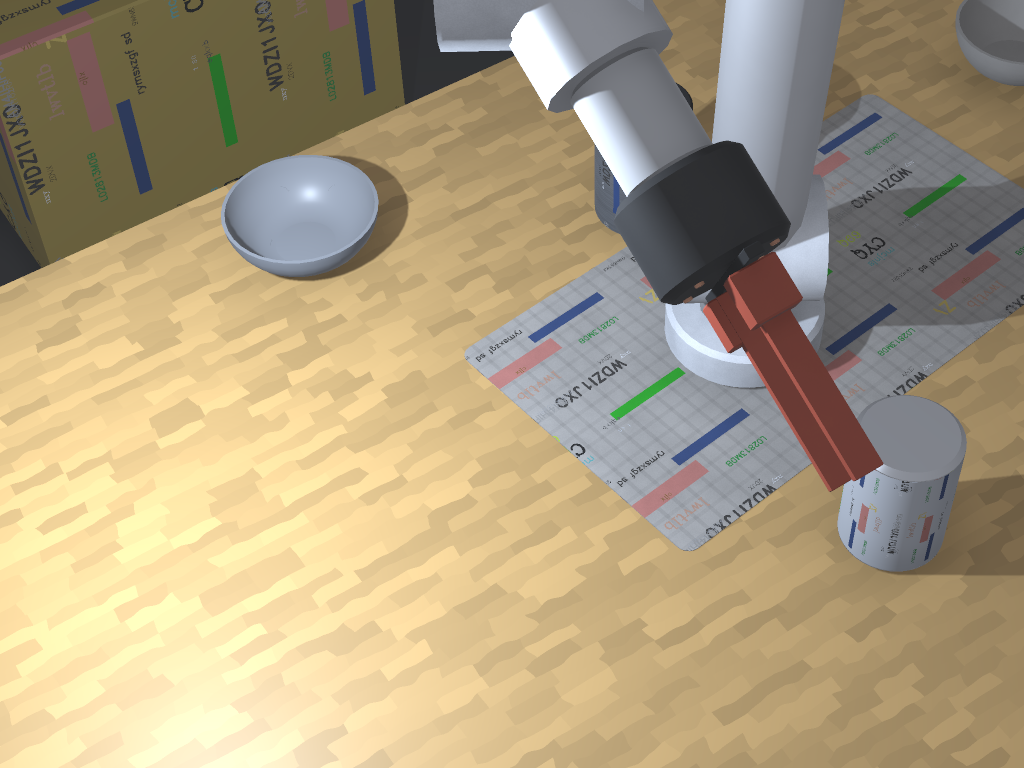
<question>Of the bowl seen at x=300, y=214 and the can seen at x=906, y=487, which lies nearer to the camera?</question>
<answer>can</answer>
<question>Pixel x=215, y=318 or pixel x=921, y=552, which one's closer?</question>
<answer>pixel x=921, y=552</answer>
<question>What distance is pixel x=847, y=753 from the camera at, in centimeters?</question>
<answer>112</answer>
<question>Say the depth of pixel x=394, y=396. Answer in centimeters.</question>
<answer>134</answer>
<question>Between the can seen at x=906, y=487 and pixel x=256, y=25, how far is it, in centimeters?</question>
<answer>169</answer>
